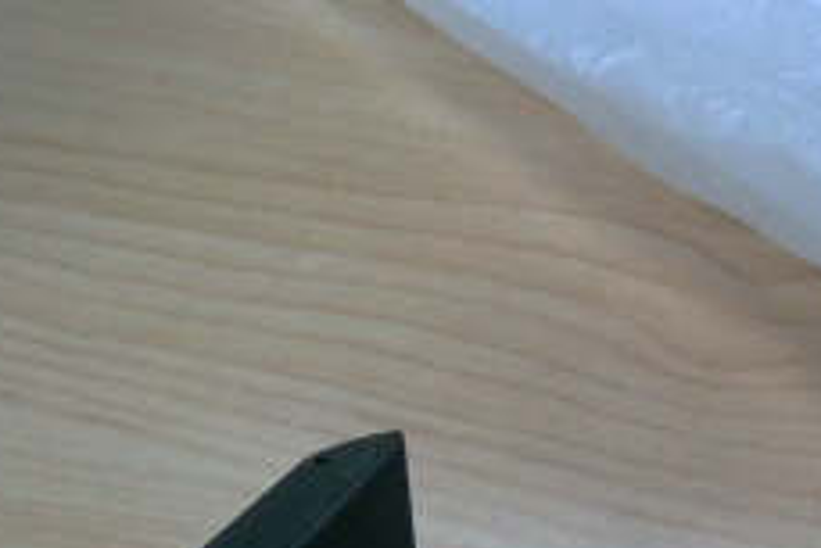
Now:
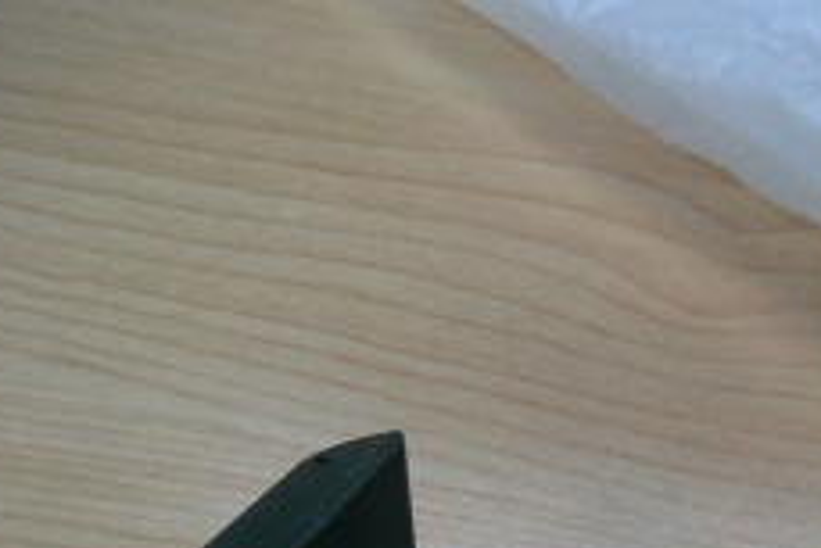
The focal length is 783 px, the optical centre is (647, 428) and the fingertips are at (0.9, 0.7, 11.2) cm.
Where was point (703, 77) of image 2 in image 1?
[716, 132]
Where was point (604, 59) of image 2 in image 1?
[617, 113]
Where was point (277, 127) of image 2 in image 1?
[294, 178]
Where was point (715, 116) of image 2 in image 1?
[729, 171]
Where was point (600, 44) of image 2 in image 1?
[613, 98]
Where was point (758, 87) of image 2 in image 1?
[771, 143]
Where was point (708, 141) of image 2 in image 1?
[722, 194]
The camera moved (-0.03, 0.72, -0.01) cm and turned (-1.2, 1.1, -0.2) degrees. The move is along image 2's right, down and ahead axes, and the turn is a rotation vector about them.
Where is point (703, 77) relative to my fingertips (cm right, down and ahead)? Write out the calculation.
In image 1: (716, 132)
Lens distortion: small
Without the rotation = (716, 132) rotated by (1.2, -1.1, 0.2) degrees = (702, 114)
Parallax in y = 114 - 77 = 37 px
Pixels from centre = 114 - 428 = -314 px
Depth = (focal length * move down - pixels from centre * move ahead) / parallax = (783 * 0.72 - (-314) * (-0.01)) / 37 = (563.76 - 3.14) / 37 = 560.62 / 37 = 15.2 cm
Right of the camera = (x - centre x) * depth / focal length = (703 - 647) * 15.2 / 783 = 1.1 cm
Down from the camera = (y - centre y) * depth / focal length = (77 - 428) * 15.2 / 783 = -6.8 cm
Offset = (right, down, depth) - fingertips = (1.1, -6.8, 15.2) - (0.9, 0.7, 11.2) = (0.2, -7.5, 4.0) cm
Would closing now pinch that exact spot? no
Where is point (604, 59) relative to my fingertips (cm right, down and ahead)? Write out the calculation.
In image 1: (617, 113)
Lens distortion: small
Without the rotation = (617, 113) rotated by (1.2, -1.1, 0.2) degrees = (603, 93)
Parallax in y = 93 - 59 = 34 px
Pixels from centre = 93 - 428 = -335 px
Depth = (focal length * move down - pixels from centre * move ahead) / parallax = (783 * 0.72 - (-335) * (-0.01)) / 34 = (563.76 - 3.35) / 34 = 560.41 / 34 = 16.5 cm
Right of the camera = (x - centre x) * depth / focal length = (604 - 647) * 16.5 / 783 = -0.9 cm
Down from the camera = (y - centre y) * depth / focal length = (59 - 428) * 16.5 / 783 = -7.8 cm
Offset = (right, down, depth) - fingertips = (-0.9, -7.8, 16.5) - (0.9, 0.7, 11.2) = (-1.8, -8.5, 5.3) cm
Would closing now pinch that exact spot? no
